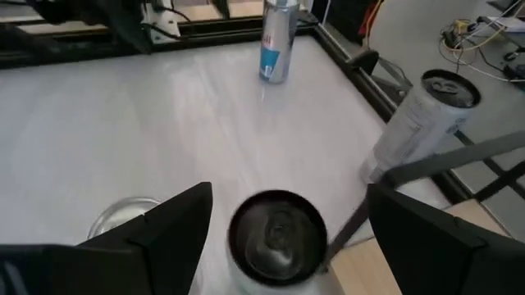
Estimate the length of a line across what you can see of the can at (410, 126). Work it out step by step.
Physical size ≈ 5.3 cm
Endpoints: (394, 114), (437, 147)
Apparent size = √((437 − 394)² + (147 − 114)²) = 54 px
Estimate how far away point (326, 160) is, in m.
0.381
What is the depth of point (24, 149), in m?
0.339
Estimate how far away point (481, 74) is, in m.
2.200
